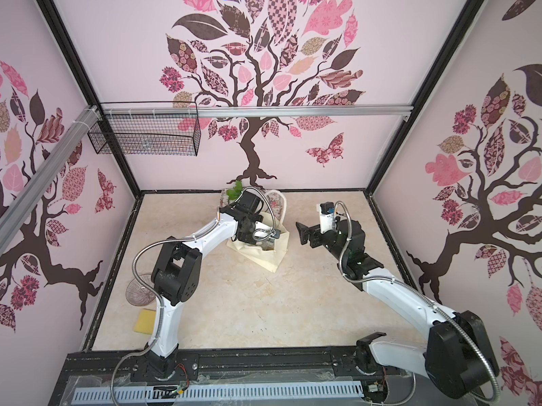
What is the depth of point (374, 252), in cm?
102.2
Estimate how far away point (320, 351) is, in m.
0.782
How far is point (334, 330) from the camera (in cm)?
82.3
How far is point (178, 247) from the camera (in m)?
0.565
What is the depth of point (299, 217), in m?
1.135
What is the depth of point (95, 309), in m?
0.913
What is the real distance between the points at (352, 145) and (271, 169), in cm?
37.8
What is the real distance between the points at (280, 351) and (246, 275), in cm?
28.0
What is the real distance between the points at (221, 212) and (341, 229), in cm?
32.8
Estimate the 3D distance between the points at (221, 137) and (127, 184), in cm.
51.1
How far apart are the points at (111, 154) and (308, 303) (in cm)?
98.6
